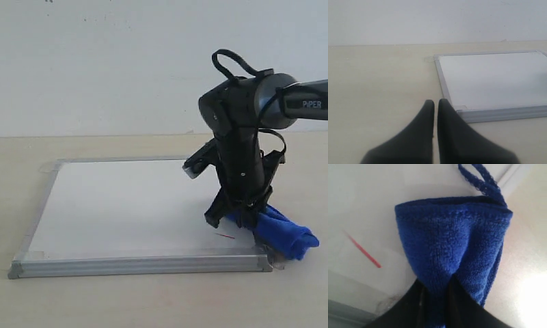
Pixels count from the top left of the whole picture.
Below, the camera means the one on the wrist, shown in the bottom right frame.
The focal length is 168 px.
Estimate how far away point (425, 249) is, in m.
0.087
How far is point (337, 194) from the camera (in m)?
0.102
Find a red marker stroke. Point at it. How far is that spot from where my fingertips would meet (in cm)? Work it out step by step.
Where the fingertips would meet: at (436, 284), depth ≈ 12.0 cm
Red marker stroke: at (364, 251), depth ≈ 12.3 cm
Ahead = object depth - fingertip depth = 12.3 - 12.0 = 0.3 cm
Right of the fingertips ≈ -5.2 cm
Down from the fingertips ≈ -2.3 cm
Straight-line distance = sqrt(ahead^2 + right^2 + down^2) = sqrt(0.3^2 + (-5.2)^2 + (-2.3)^2) = 5.7 cm
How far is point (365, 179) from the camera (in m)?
0.102
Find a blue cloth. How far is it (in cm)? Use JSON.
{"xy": [454, 243], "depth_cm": 8.8}
